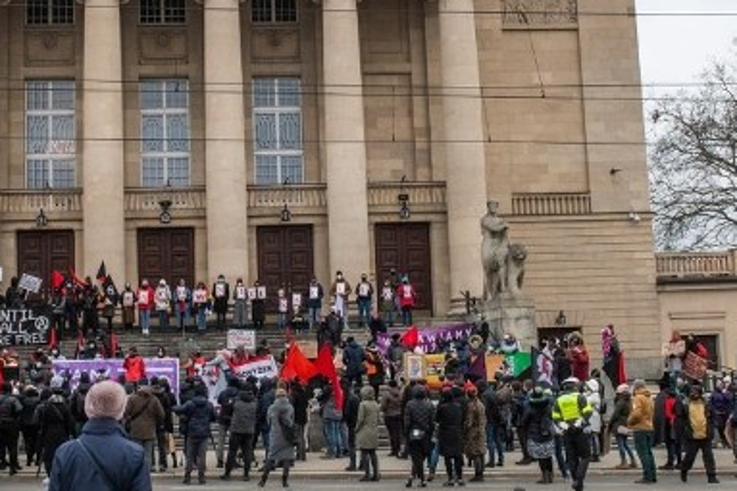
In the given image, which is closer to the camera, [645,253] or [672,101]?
[645,253]

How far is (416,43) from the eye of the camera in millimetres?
45673

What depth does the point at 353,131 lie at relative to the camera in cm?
4153

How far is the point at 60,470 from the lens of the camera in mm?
7234

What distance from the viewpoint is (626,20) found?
151 ft

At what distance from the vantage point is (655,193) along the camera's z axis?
5864 centimetres

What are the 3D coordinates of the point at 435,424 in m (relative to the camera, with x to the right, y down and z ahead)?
(1.07, 2.87, 21.57)

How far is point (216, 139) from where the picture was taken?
134 feet

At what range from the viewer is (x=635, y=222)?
44614 mm

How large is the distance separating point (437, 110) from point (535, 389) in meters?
24.4

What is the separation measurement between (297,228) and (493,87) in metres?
8.26

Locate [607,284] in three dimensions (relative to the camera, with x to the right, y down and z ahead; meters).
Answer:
(7.82, 1.25, 44.29)

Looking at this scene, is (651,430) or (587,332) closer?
(651,430)

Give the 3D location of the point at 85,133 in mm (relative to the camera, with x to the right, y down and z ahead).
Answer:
(-8625, -3406, 40330)

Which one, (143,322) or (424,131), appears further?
(424,131)

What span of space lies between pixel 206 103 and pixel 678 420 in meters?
21.6

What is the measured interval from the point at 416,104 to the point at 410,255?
519cm

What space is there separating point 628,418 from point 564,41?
25.1 meters

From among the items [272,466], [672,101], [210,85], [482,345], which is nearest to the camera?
[272,466]

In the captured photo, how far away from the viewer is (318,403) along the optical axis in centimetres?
2710

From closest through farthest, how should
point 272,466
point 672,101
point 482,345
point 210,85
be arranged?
point 272,466 → point 482,345 → point 210,85 → point 672,101

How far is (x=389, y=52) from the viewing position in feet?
150

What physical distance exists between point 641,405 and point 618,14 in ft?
84.9
